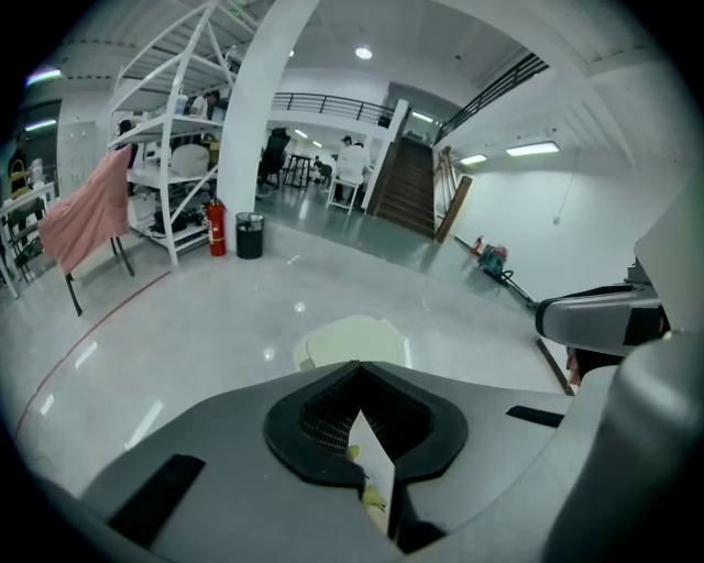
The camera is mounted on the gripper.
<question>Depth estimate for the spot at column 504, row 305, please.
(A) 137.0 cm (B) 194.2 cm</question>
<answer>(A)</answer>
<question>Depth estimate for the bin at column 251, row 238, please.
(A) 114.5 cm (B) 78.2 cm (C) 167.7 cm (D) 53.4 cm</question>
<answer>(A)</answer>
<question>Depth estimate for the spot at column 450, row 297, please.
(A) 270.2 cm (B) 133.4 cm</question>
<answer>(B)</answer>
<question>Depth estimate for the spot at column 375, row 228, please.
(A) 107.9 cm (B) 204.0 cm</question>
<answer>(B)</answer>
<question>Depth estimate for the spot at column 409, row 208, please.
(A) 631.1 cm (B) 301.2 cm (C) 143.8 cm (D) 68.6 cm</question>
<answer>(B)</answer>
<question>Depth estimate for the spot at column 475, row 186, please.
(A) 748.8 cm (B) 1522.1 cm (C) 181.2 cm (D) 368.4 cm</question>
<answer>(D)</answer>
